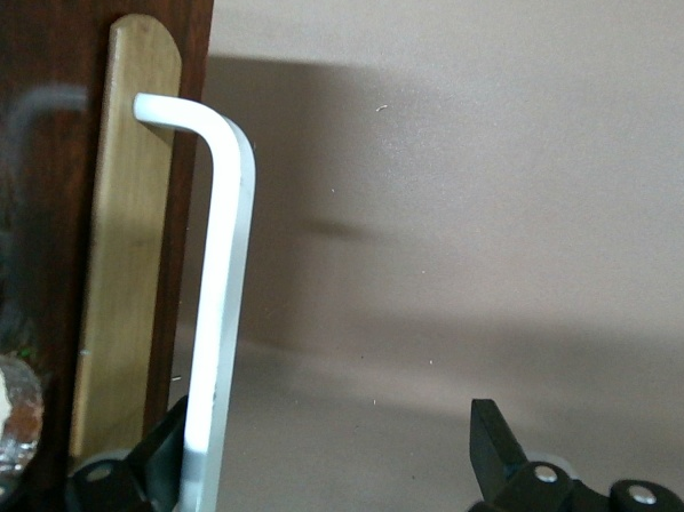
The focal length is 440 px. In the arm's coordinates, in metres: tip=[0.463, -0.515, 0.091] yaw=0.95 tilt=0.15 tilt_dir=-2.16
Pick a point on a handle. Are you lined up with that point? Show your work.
Handle: pixel (223, 308)
Spot straight below the gripper: (378, 331)
Offset right in the picture ~ -0.018 m
Offset up in the picture ~ 0.051 m
Picture right, in the arm's axes = (cos(yaw), sin(yaw)) = (cos(0.95), sin(0.95)) = (0.582, 0.813)
Picture up, in the arm's axes = (-sin(yaw), cos(yaw)) = (-0.813, 0.582)
Move = offset right * picture right + offset up * picture up = -0.018 * (0.582, 0.813) + 0.051 * (-0.813, 0.582) = (-0.052, 0.015) m
Goal = tip + move = (0.463, -0.515) + (-0.052, 0.015) = (0.411, -0.500) m
Distance to move = sqrt((-0.052)**2 + 0.015**2) = 0.054 m
Lined up (within 0.02 m)? 0.054 >= 0.02, so no
